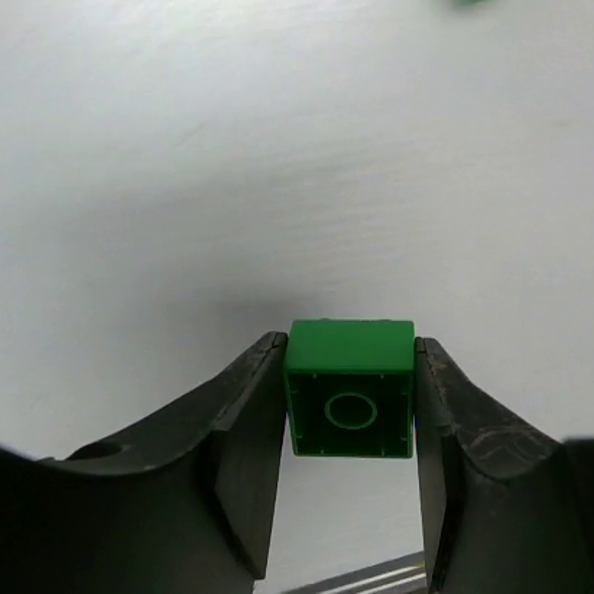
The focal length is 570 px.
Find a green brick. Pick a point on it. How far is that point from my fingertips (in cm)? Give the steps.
Where the fingertips would meet: at (351, 347), depth ≈ 14.9 cm
Green brick: at (349, 370), depth ≈ 13.2 cm
Forward = object depth - fingertip depth = 13.2 - 14.9 = -1.7 cm
Right of the fingertips ≈ 0.0 cm
Down from the fingertips ≈ 0.4 cm
Distance = √(forward² + right² + down²) = √((-1.7)² + 0.0² + 0.4²) = 1.7 cm
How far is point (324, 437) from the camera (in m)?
0.15
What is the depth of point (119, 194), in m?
0.20
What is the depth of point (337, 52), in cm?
20.7
